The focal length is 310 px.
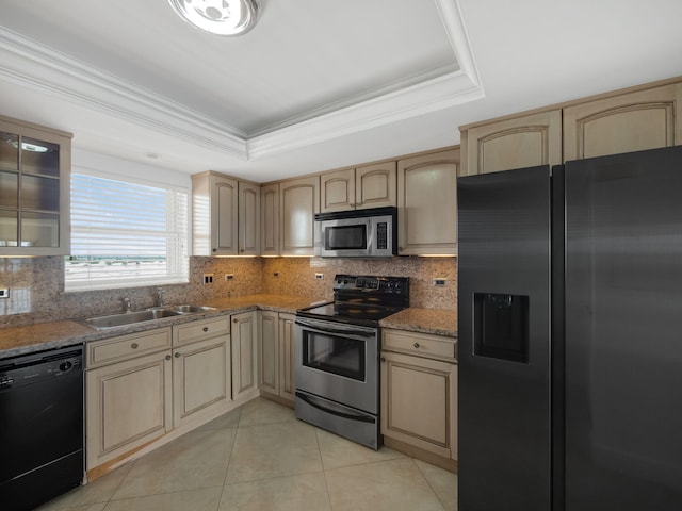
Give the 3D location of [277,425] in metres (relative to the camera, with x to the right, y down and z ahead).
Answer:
(-0.52, 1.40, 2.57)

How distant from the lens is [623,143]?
4.97ft

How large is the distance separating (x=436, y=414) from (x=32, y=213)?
9.41 feet

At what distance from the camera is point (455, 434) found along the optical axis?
1974 millimetres

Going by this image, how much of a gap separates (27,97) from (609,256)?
2834 millimetres

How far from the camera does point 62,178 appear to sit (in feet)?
6.76

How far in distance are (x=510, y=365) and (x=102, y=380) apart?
2.34 m

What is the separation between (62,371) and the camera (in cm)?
177

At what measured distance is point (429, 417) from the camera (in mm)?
2066

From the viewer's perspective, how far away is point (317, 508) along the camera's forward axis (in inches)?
68.7

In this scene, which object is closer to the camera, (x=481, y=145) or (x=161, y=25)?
(x=161, y=25)

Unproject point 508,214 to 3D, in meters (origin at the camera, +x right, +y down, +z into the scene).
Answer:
(0.80, -0.20, 1.49)

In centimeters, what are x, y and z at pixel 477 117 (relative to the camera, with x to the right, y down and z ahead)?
(80, -81, 184)

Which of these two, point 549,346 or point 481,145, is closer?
point 549,346

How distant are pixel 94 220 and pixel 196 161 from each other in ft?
3.06

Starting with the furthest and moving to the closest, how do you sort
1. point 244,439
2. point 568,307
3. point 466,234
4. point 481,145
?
point 244,439
point 481,145
point 466,234
point 568,307

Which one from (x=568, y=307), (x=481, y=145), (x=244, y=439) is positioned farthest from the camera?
(x=244, y=439)

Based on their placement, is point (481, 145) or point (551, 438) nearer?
point (551, 438)

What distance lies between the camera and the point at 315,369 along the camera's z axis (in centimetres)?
252

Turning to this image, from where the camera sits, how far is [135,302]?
272 cm

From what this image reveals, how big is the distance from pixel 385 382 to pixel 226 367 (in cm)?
141

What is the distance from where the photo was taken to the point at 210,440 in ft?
7.77

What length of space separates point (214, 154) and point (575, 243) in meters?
2.46
